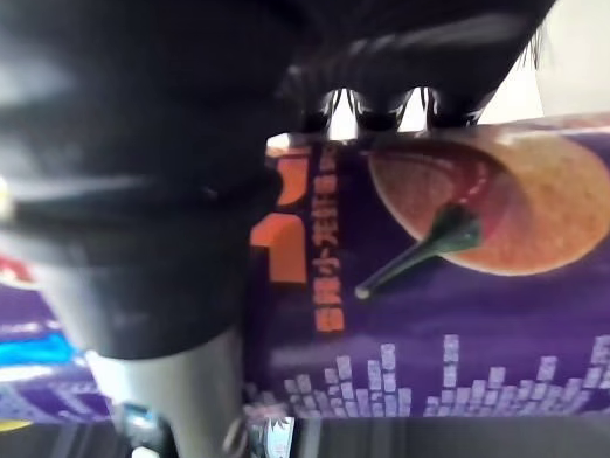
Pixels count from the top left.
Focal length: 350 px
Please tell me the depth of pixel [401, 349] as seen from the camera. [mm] 73 millimetres
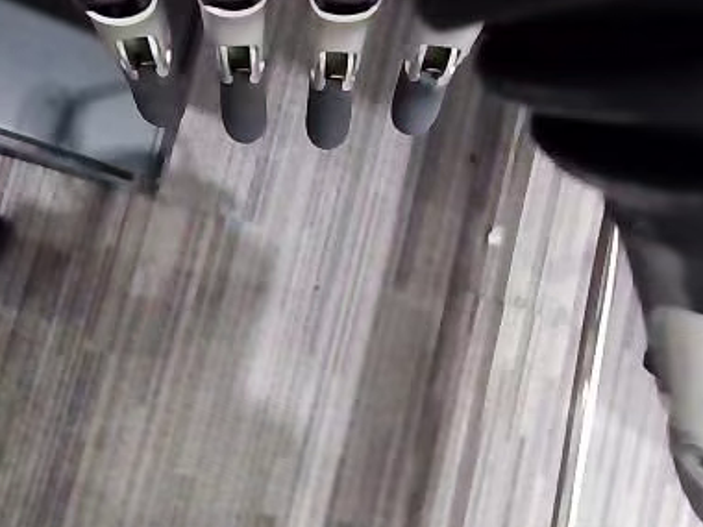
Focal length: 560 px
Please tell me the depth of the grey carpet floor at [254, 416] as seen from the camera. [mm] 640 millimetres
